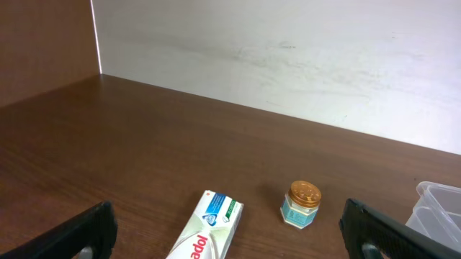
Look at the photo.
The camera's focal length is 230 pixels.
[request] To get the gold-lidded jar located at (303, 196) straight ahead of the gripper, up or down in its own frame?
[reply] down
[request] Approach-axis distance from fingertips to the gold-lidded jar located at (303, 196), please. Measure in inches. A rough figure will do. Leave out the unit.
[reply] 6
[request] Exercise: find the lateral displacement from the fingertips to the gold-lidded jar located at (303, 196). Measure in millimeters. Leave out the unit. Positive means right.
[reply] 90
